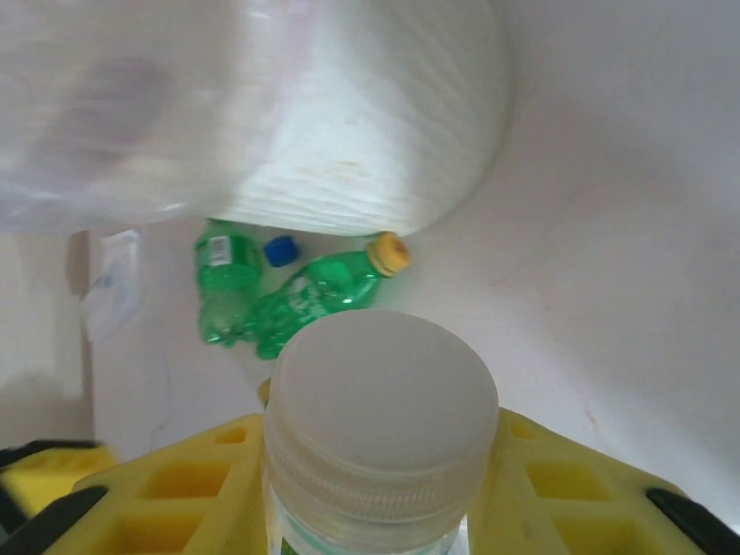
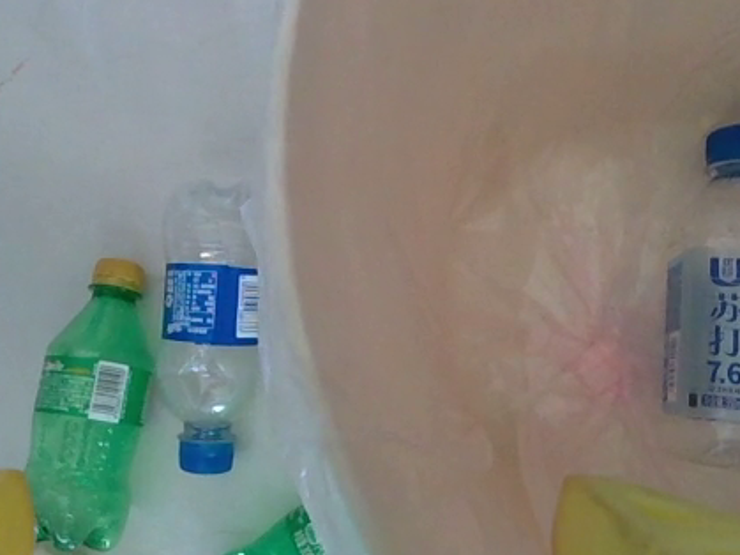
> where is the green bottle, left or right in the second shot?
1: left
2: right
1: left
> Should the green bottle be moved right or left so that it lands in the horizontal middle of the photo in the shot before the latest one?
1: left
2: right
2: right
